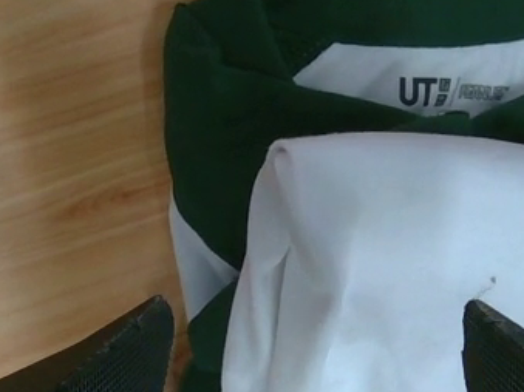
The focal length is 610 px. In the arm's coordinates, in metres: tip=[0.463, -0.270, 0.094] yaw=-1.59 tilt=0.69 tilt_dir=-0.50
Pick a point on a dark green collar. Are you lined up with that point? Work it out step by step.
Dark green collar: pixel (265, 59)
Going straight down, the gripper lands at: (274, 274)
Offset right in the image ≈ 0.004 m
Offset up in the image ≈ 0.062 m
Image right, in the arm's axes = (cos(yaw), sin(yaw)) = (cos(-1.59), sin(-1.59)) = (-0.019, -1.000)
Image up, in the arm's axes = (-sin(yaw), cos(yaw)) = (1.000, -0.019)
Move = offset right * image right + offset up * image up = 0.004 * (-0.019, -1.000) + 0.062 * (1.000, -0.019) = (0.062, -0.005) m
Target = tip + move = (0.463, -0.270) + (0.062, -0.005) = (0.525, -0.275) m
Distance to move = sqrt(0.062^2 + (-0.005)^2) = 0.062 m
Lined up (within 0.02 m)? 0.062 >= 0.02, so no
